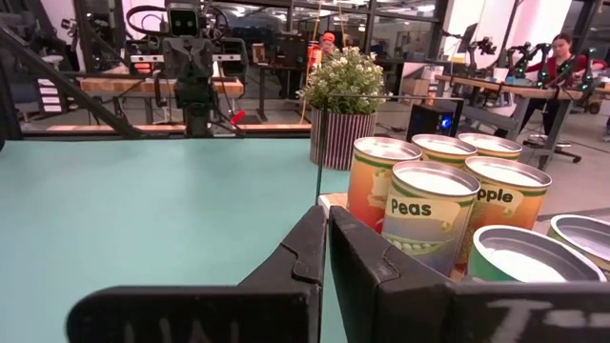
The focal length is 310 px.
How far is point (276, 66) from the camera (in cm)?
355.5
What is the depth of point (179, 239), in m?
0.366
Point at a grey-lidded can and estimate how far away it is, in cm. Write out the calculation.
Position in the image: (433, 187)
Endpoints: (387, 200), (465, 226)
Apparent size = √((465 - 387)² + (226 - 200)²) = 82 px
Actual size ≈ 6.6 cm
Depth = focal length · actual size / apparent size = 310 · 6.6 / 82 = 25.0 cm
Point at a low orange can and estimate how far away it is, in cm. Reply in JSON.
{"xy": [379, 151], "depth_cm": 32.1}
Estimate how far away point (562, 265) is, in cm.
20.3
